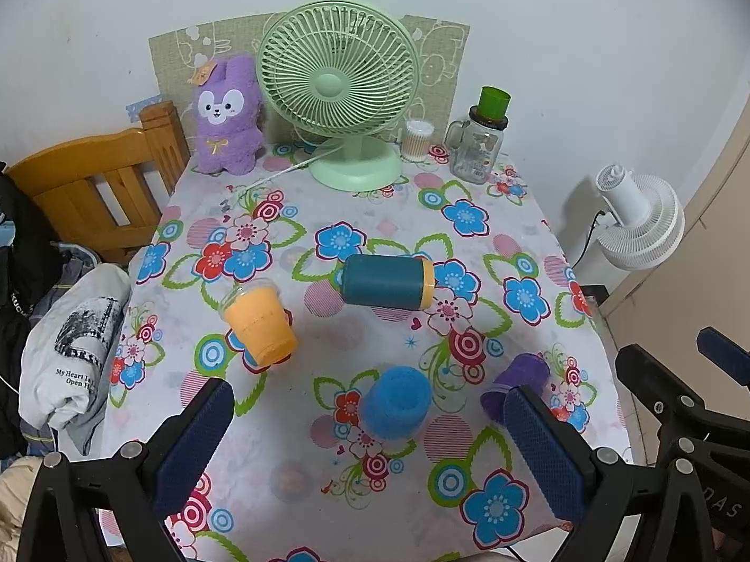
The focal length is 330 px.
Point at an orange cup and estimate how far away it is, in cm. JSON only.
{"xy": [258, 324], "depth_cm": 33.7}
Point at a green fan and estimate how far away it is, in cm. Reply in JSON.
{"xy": [341, 83], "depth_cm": 34.6}
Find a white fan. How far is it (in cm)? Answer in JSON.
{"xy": [638, 217], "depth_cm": 59.7}
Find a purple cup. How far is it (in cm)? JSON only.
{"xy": [527, 369], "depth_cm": 32.4}
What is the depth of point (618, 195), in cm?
58.5
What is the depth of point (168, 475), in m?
0.063
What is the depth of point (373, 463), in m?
0.314
